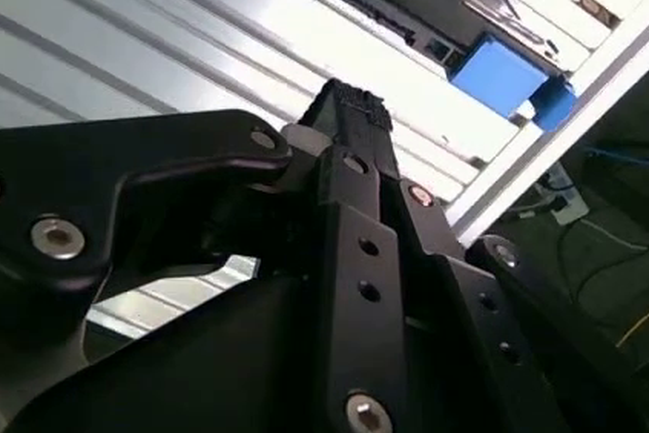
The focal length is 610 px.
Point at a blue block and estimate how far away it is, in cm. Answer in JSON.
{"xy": [497, 76], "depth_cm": 20.4}
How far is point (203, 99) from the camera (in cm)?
39.3
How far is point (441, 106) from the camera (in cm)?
38.9
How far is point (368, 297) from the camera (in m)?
0.089
